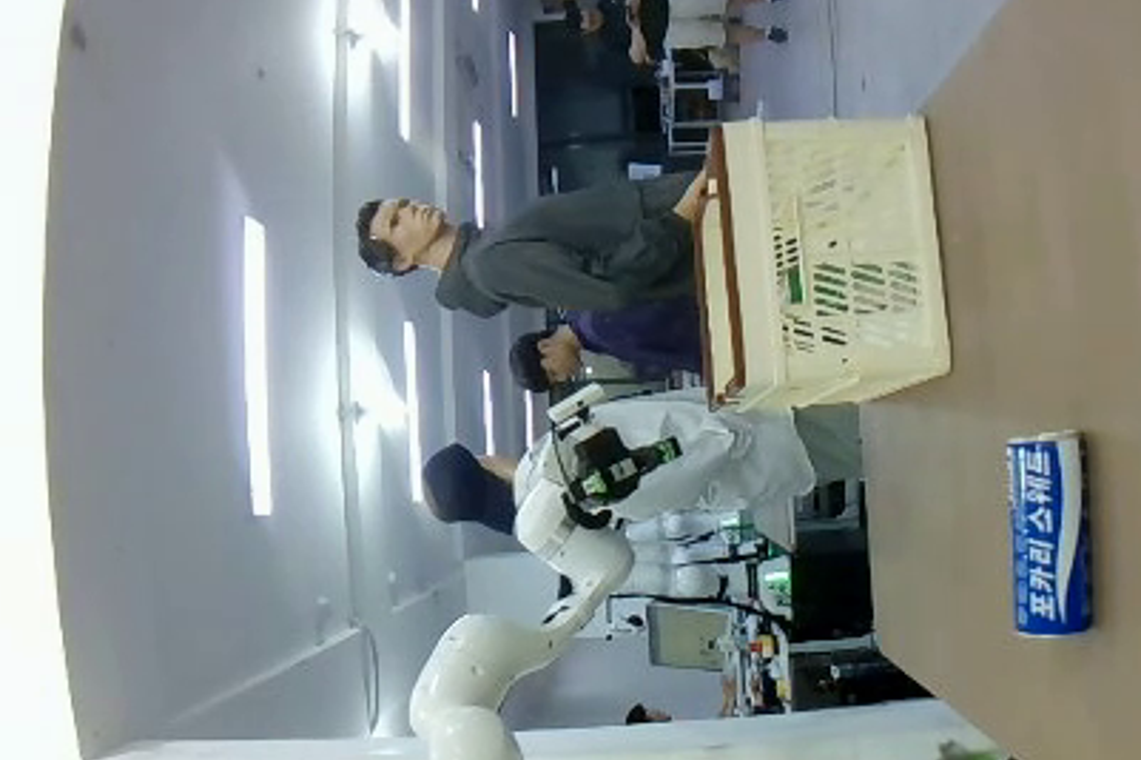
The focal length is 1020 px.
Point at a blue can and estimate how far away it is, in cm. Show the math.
Pixel: (1048, 471)
Opposite edges: (1044, 437), (1057, 636)
Apparent span = √((1057 − 1044)² + (636 − 437)²) = 199 px
Real span ≈ 13.1 cm
Depth = focal length × real span ÷ apparent span = 1020 × 13.1 ÷ 199 = 67.1 cm
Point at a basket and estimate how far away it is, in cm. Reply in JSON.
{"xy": [820, 266], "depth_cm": 90.9}
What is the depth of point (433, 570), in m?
5.217
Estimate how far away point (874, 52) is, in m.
3.772
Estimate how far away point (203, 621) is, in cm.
283.3
